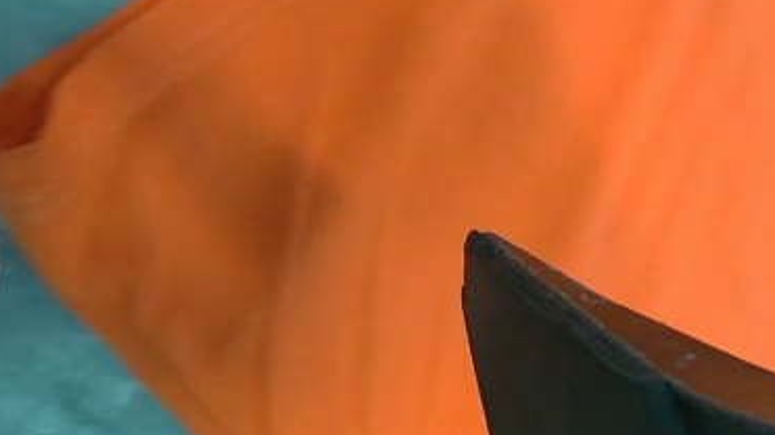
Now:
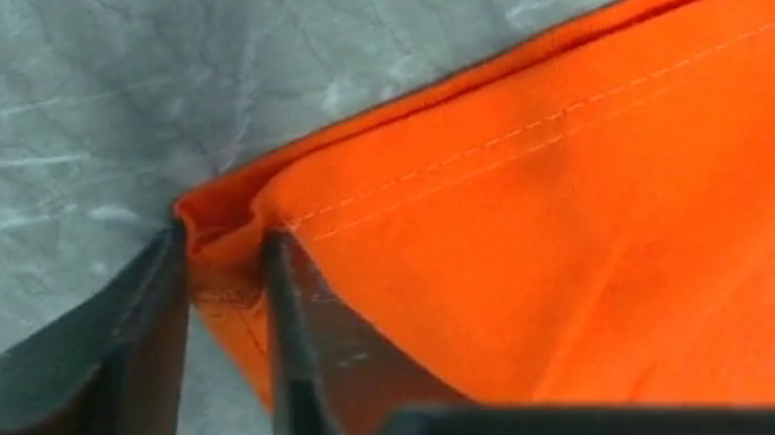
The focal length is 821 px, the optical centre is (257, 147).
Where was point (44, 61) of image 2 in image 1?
out of view
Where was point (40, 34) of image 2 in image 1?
out of view
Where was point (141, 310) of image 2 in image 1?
on the gripper
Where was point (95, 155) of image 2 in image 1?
out of view
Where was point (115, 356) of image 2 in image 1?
on the gripper
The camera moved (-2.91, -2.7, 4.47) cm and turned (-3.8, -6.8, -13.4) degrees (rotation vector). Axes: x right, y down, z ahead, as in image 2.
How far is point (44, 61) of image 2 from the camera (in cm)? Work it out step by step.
Same point in image 1: out of view, so can't triangulate
Depth by eye: about 13.1 cm
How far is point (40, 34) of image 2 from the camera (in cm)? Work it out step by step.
Same point in image 1: out of view, so can't triangulate
Depth by eye: about 12.9 cm
